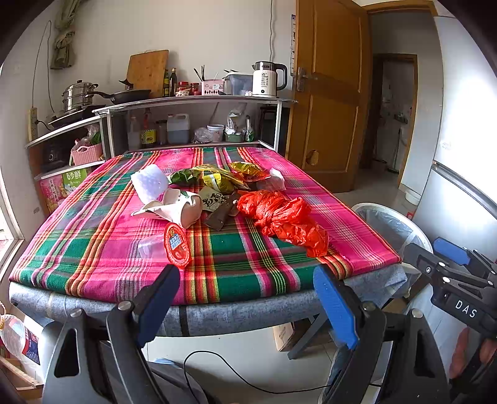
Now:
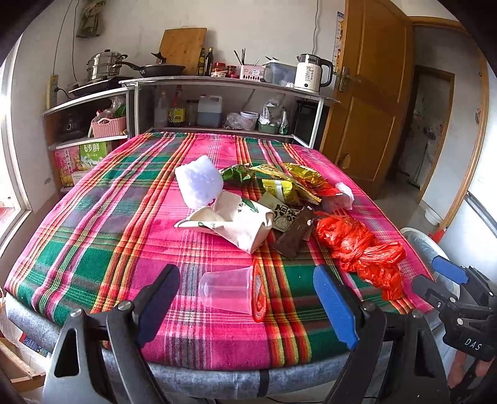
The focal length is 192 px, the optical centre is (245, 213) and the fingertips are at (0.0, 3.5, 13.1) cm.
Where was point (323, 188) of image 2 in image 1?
[259, 176]
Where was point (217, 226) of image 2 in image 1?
[156, 209]
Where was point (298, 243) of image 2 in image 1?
[225, 218]
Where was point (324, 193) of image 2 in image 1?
[257, 179]
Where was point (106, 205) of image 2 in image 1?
[86, 211]
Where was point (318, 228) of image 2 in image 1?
[237, 203]
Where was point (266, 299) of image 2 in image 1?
[190, 256]
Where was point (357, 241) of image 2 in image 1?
[267, 206]
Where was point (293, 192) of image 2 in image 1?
[226, 182]
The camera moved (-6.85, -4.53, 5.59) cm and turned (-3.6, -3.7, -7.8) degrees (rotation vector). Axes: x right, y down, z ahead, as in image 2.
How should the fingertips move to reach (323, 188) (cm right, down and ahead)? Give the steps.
Match in image 1: (259, 176)
Lens distortion: too large to triangulate
Depth ≈ 28.4 cm
Right of the camera ≈ 12.3 cm
Down from the camera ≈ -4.0 cm
From the fingertips = (right, down, depth) - fingertips = (12.3, -4.0, 28.4) - (0.0, 3.5, 13.1) = (12.3, -7.5, 15.3) cm
Between the fingers? no
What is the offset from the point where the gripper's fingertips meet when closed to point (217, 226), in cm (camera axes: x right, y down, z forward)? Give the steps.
Match in image 1: (156, 209)
Lens distortion: too large to triangulate
Depth ≈ 17.2 cm
Right of the camera = (x - centre x) * depth / focal length = (217 - 245) * 17.2 / 192 = -2.5 cm
Down from the camera = (y - centre y) * depth / focal length = (226 - 213) * 17.2 / 192 = 1.2 cm
From the fingertips = (right, down, depth) - fingertips = (-2.5, 1.2, 17.2) - (0.0, 3.5, 13.1) = (-2.5, -2.3, 4.1) cm
Between the fingers? no
